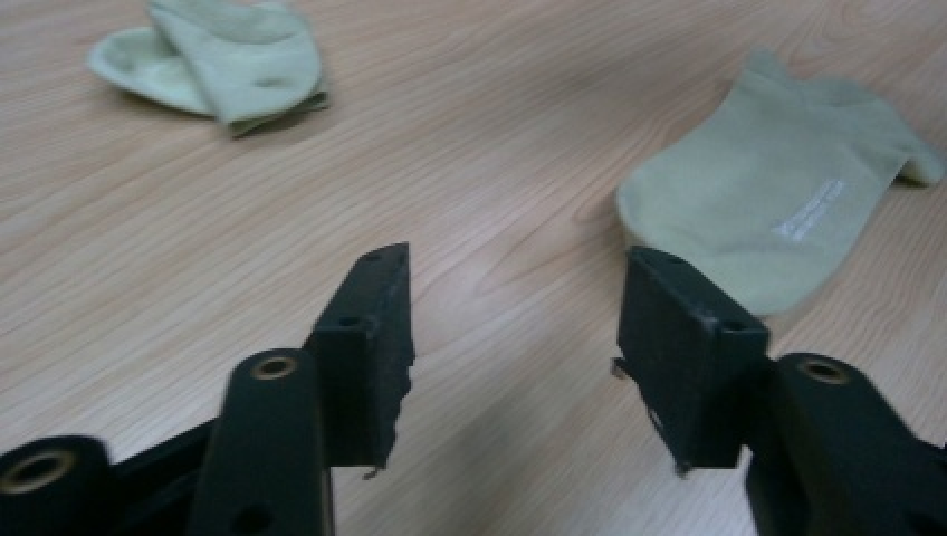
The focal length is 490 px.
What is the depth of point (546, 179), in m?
0.19
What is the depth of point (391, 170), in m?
0.19
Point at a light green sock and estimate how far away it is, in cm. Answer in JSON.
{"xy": [751, 199], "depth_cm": 19.4}
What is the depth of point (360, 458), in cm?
7.7
